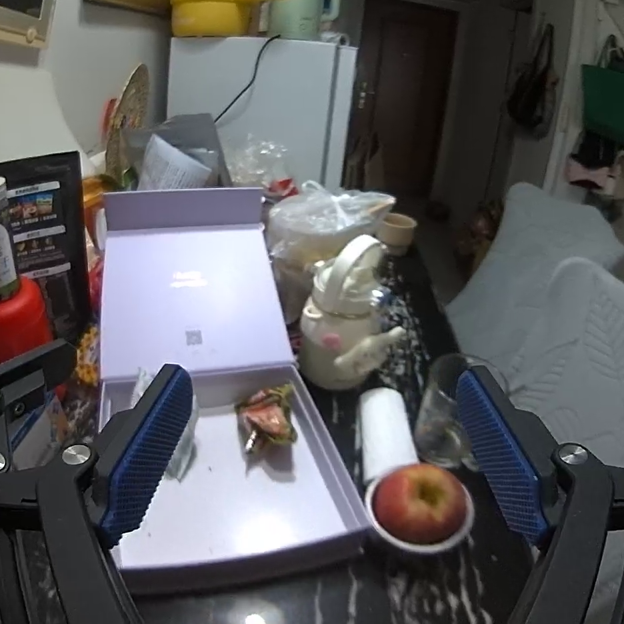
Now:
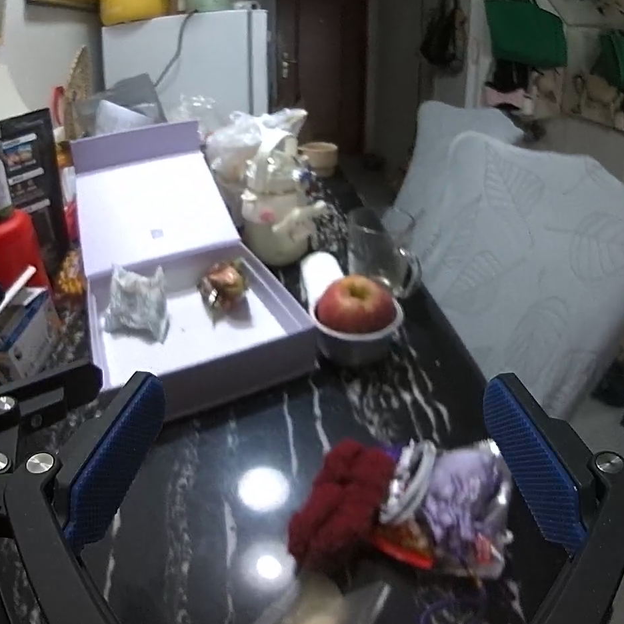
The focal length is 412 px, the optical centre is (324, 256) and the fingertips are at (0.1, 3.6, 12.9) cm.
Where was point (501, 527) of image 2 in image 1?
out of view
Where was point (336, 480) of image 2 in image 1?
out of view
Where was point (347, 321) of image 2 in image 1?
[410, 530]
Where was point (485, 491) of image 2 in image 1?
out of view
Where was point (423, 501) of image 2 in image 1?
out of view
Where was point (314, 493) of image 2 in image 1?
out of view
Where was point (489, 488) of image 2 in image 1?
out of view
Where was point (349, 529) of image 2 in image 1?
out of view
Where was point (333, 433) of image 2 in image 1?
out of view
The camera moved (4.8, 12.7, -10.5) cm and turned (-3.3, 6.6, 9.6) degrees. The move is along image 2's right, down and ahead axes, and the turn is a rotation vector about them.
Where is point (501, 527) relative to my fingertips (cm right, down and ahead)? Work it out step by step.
Same point in image 1: out of view, so can't triangulate
Estimated depth ~ 21.7 cm
Right of the camera ~ 12.0 cm
Down from the camera ~ 18.4 cm
From the fingertips = (right, down, depth) - fingertips = (12.0, 18.4, 21.7) - (0.1, 3.6, 12.9) = (11.9, 14.8, 8.8) cm
Between the fingers? no
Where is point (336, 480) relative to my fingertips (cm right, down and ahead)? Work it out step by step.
Same point in image 1: out of view, so can't triangulate
Estimated depth ~ 25.3 cm
Right of the camera ~ 0.8 cm
Down from the camera ~ 15.4 cm
From the fingertips = (right, down, depth) - fingertips = (0.8, 15.4, 25.3) - (0.1, 3.6, 12.9) = (0.7, 11.8, 12.4) cm
Between the fingers? no
